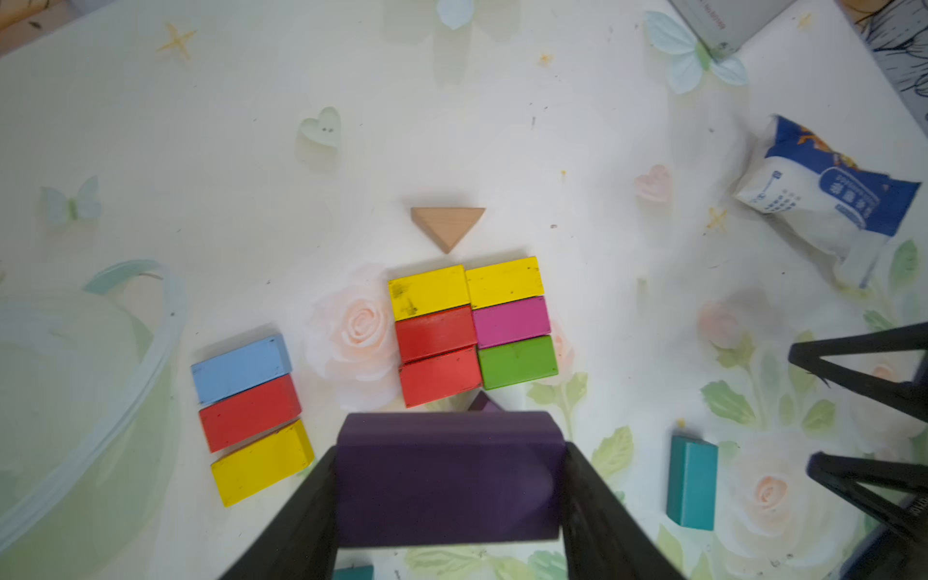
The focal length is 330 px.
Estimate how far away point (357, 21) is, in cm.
28.9
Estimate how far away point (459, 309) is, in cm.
25.7
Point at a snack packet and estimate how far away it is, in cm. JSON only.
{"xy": [827, 196], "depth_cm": 27.3}
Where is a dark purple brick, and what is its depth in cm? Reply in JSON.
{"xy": [448, 477], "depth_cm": 8.6}
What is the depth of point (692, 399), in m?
0.284
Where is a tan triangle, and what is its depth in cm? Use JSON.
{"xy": [448, 225], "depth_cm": 24.9}
